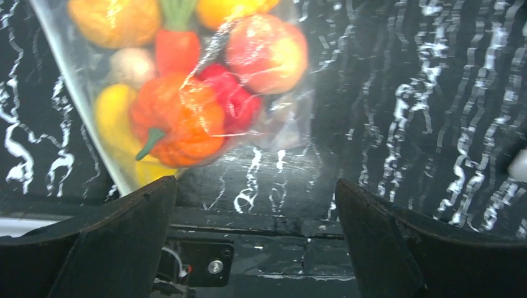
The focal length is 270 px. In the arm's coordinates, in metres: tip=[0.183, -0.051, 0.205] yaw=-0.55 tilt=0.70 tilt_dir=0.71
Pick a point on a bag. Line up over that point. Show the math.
Bag: pixel (185, 69)
Going straight down, the gripper lands at: (218, 133)
Offset right in the picture ≈ -0.034 m
Offset up in the picture ≈ 0.067 m
Picture right, in the arm's axes = (cos(yaw), sin(yaw)) = (cos(-0.55), sin(-0.55)) = (0.853, -0.523)
Picture up, in the arm's axes = (-sin(yaw), cos(yaw)) = (0.523, 0.853)
Move = offset right × picture right + offset up × picture up = -0.034 × (0.853, -0.523) + 0.067 × (0.523, 0.853) = (0.006, 0.075) m
New position = tip + move = (0.183, -0.051) + (0.006, 0.075) = (0.189, 0.024) m
Distance to move = √(0.006² + 0.075²) = 0.075 m
Lined up to begin with (within 0.02 m)? 0.075 ≥ 0.02, so no
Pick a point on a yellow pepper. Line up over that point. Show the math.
Yellow pepper: pixel (145, 171)
Going straight down, the gripper lands at: (218, 133)
Offset right in the picture ≈ -0.076 m
Offset up in the picture ≈ -0.024 m
Picture right, in the arm's axes = (cos(yaw), sin(yaw)) = (cos(-0.55), sin(-0.55)) = (0.853, -0.523)
Picture up, in the arm's axes = (-sin(yaw), cos(yaw)) = (0.523, 0.853)
Move = offset right × picture right + offset up × picture up = -0.076 × (0.853, -0.523) + (-0.024) × (0.523, 0.853) = (-0.077, 0.019) m
New position = tip + move = (0.183, -0.051) + (-0.077, 0.019) = (0.106, -0.032) m
Distance to move = √((-0.077)² + 0.019²) = 0.079 m
Lined up to begin with (within 0.02 m)? 0.079 ≥ 0.02, so no
